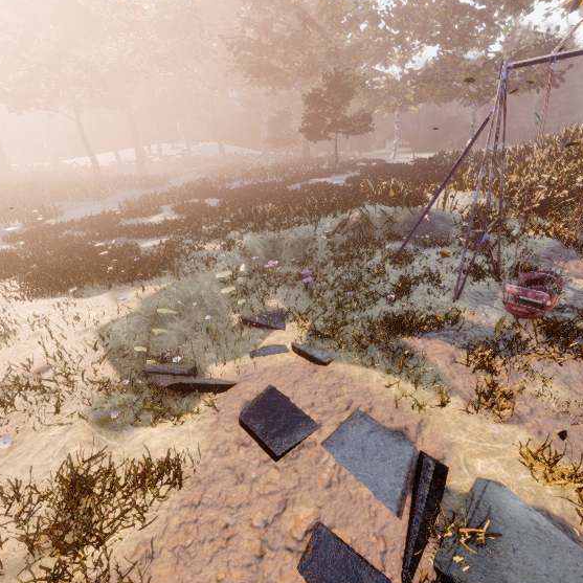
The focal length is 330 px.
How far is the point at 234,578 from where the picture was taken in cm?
430

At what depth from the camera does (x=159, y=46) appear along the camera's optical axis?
4748 centimetres

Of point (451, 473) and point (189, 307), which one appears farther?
point (189, 307)

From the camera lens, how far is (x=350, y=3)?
4284 centimetres

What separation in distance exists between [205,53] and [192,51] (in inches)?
77.6

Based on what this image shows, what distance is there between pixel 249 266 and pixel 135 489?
9.79 metres

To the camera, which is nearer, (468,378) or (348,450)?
(348,450)

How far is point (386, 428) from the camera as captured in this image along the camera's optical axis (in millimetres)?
6048

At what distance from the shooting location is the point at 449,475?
205 inches

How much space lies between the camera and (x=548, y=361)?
750 cm

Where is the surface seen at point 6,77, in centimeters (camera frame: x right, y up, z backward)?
(-3302, 2485, -3985)

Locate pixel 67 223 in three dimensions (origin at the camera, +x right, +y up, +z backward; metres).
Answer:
(-15.02, 4.59, -22.97)

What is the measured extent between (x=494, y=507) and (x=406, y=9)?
57.1m

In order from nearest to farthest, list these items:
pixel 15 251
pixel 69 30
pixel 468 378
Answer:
pixel 468 378 < pixel 15 251 < pixel 69 30

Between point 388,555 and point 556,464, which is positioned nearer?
point 388,555

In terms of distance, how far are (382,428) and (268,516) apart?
7.92ft

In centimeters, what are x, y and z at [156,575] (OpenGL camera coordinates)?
(-179, -377, -453)

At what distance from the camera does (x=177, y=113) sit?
2858 inches

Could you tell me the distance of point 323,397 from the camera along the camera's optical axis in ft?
23.4

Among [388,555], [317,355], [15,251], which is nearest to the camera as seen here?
[388,555]

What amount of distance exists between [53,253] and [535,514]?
20.7 meters

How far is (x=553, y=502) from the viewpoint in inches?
183

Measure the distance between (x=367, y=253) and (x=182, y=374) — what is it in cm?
974
